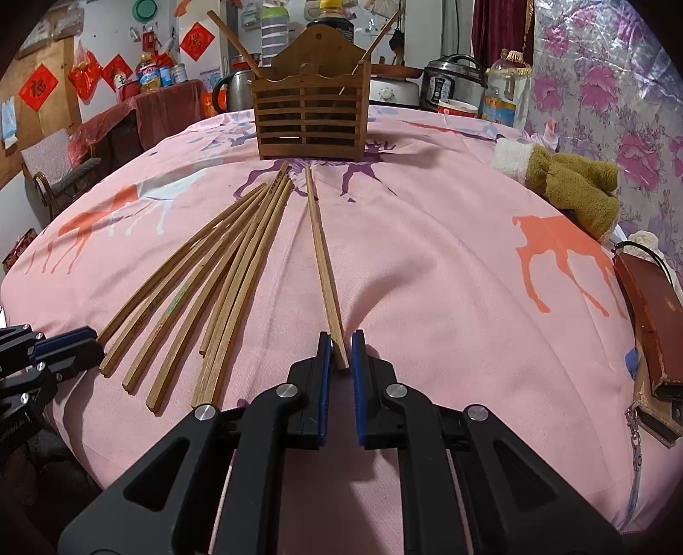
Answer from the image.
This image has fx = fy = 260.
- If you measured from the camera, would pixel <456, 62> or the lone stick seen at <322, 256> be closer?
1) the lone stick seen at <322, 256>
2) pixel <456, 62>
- 1) the lone stick seen at <322, 256>
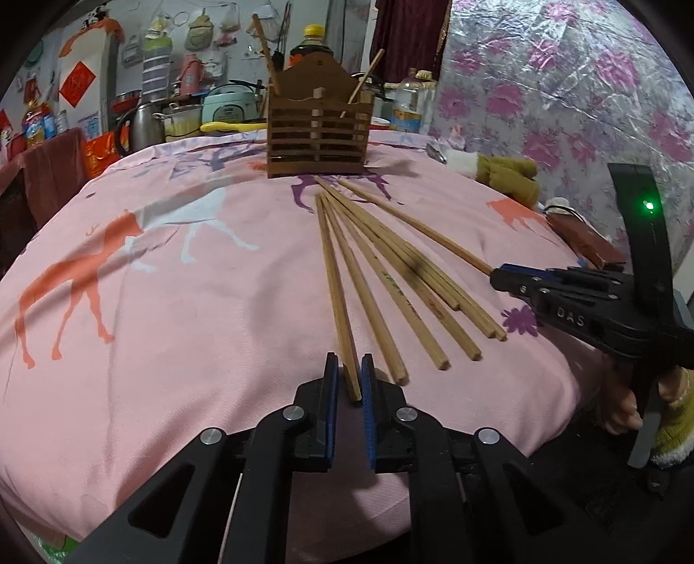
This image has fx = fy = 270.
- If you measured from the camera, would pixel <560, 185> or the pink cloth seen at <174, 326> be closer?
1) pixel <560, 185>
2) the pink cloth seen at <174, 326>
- 2) the pink cloth seen at <174, 326>
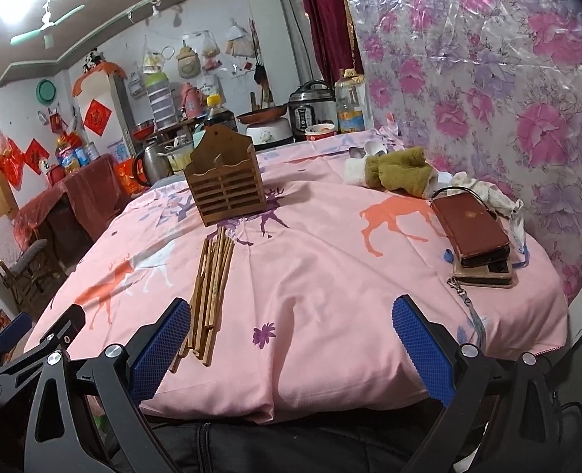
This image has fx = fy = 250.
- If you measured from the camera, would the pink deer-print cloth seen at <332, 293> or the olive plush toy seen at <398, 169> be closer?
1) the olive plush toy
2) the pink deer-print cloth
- 2) the pink deer-print cloth
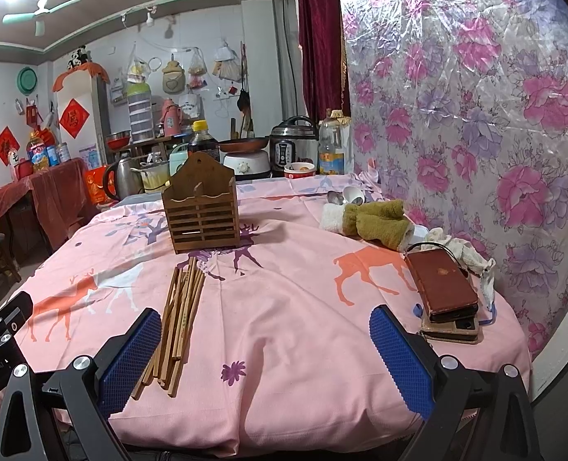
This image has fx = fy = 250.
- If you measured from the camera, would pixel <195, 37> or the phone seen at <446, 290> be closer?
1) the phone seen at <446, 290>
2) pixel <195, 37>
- 1) the phone seen at <446, 290>
